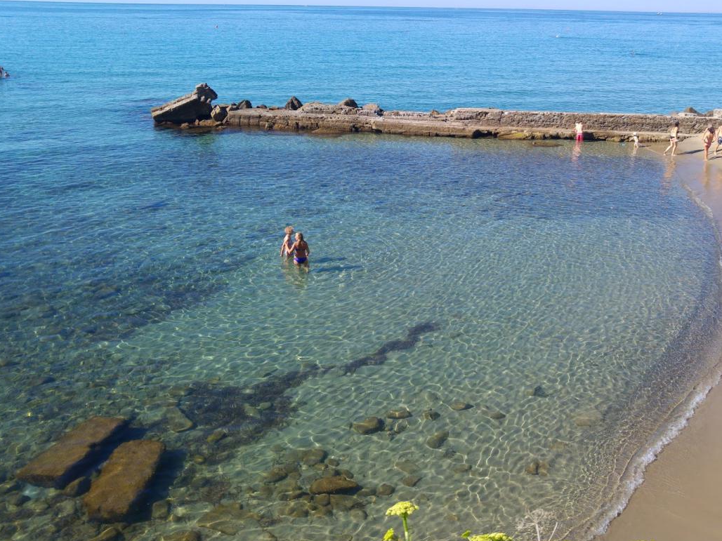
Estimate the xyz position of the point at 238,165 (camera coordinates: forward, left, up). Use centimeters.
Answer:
(2603, 512, 439)

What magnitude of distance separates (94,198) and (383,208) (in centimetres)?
977

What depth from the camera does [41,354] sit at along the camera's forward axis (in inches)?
473

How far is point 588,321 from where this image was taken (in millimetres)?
13170

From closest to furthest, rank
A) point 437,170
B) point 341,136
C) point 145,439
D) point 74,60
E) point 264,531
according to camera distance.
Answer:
point 264,531 < point 145,439 < point 437,170 < point 341,136 < point 74,60

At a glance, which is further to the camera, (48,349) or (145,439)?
(48,349)

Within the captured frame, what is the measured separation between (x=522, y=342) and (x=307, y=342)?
14.3ft

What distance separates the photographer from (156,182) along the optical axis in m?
23.4

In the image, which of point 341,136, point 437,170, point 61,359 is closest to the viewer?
point 61,359

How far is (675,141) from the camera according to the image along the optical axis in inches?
1081

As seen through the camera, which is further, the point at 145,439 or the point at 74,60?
the point at 74,60

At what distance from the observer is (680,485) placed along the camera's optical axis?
8.55m

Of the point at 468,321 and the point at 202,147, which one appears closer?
the point at 468,321

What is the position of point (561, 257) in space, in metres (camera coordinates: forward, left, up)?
(16.38, -5.40, 0.34)

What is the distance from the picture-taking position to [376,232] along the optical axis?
1817cm

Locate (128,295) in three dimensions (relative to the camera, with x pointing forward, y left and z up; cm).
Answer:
(1433, 532, -58)

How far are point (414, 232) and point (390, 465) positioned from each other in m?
9.89

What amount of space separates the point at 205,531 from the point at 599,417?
6.46 m

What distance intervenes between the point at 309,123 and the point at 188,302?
20.9m

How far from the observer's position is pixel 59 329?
42.2ft

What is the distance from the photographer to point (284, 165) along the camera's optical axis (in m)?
26.0

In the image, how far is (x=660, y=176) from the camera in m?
24.6

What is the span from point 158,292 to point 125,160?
1387 cm
